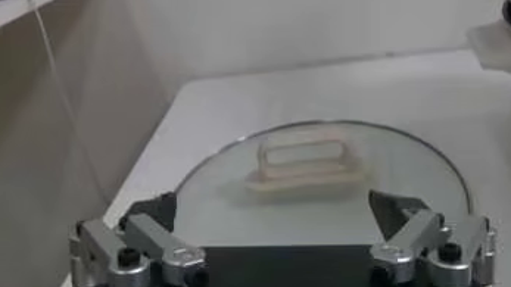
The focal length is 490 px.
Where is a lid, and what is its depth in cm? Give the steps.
Location: (276, 192)
Opposite edges: (182, 185), (463, 180)
Size in the image = sqrt((463 - 182)^2 + (185 - 180)^2) = 281 px
True size ≈ 28.0 cm
Depth = focal length * true size / size in the image = 490 * 28.0 / 281 = 48.8 cm
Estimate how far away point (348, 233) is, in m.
0.41
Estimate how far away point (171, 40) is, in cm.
78.9
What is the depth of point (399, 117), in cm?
57.4
